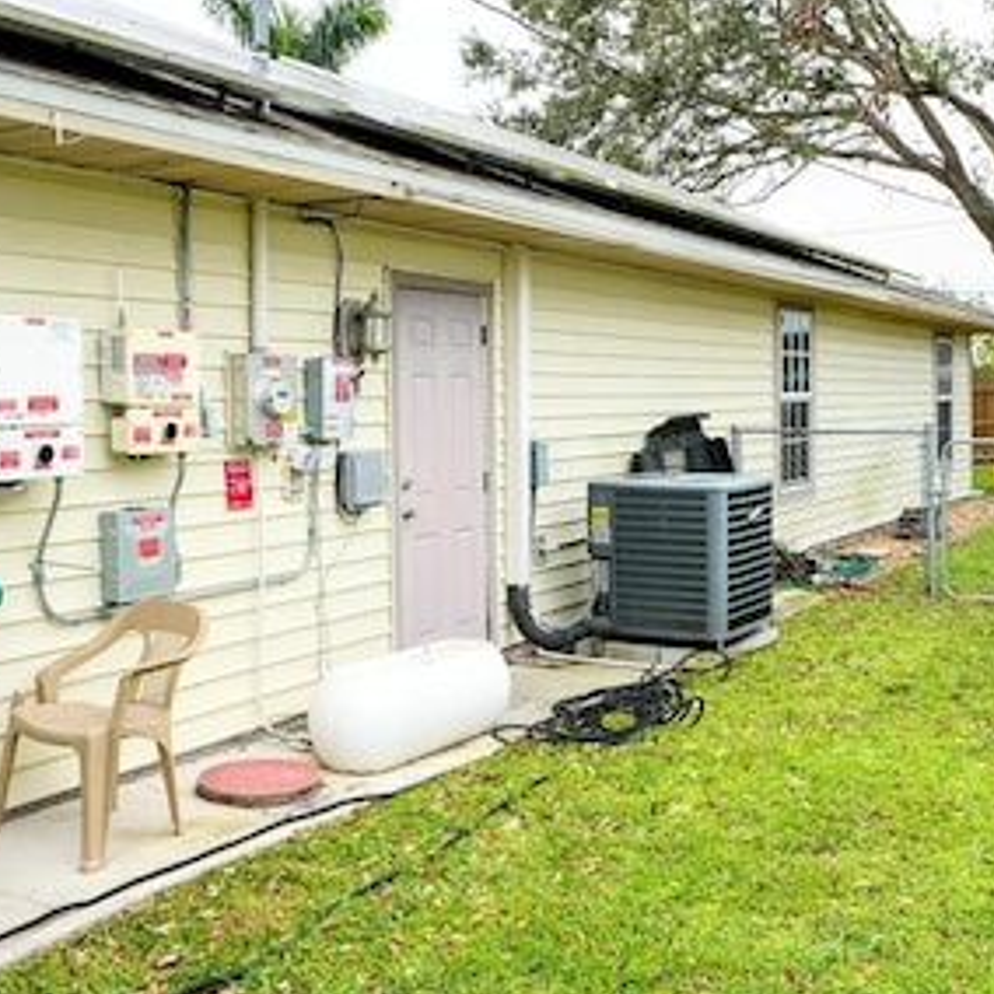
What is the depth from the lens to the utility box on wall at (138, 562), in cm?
466.0
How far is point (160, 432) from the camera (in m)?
4.641
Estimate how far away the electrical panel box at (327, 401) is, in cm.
556.6
